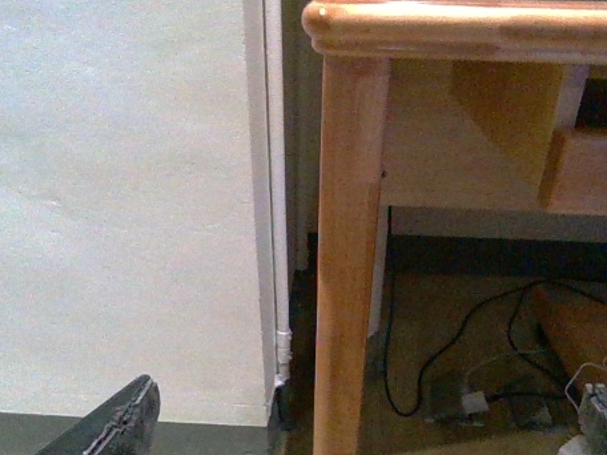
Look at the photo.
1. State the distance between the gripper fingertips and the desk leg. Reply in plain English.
24 centimeters away.
